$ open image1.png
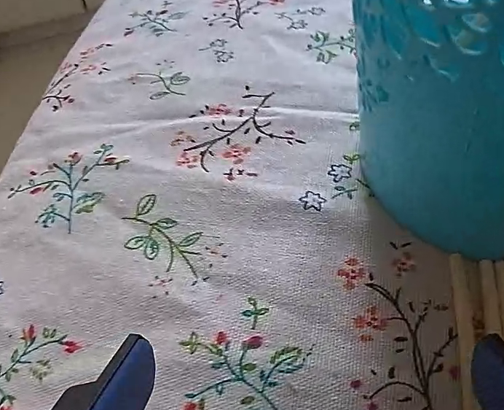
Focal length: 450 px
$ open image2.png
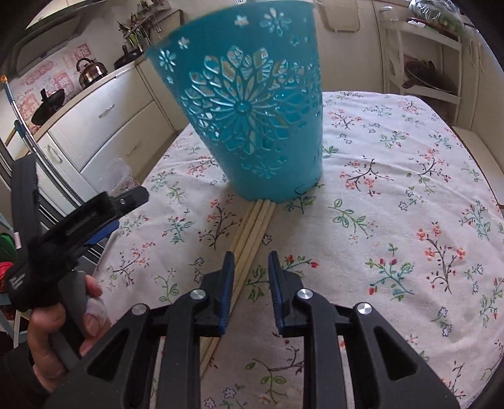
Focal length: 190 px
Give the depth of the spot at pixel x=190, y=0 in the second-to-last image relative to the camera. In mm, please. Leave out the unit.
270
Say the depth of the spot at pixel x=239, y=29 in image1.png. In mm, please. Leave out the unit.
240
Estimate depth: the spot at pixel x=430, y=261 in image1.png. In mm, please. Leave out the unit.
140
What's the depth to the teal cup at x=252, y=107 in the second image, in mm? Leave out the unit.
100
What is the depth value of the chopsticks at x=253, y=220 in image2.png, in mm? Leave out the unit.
172
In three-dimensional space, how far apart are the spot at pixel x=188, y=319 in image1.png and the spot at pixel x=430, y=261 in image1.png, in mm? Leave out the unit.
82
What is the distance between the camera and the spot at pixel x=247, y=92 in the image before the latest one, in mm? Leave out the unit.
205
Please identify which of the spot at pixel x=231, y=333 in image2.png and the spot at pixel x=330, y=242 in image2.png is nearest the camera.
spot at pixel x=231, y=333 in image2.png
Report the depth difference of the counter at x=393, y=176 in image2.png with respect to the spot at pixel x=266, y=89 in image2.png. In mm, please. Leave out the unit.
62
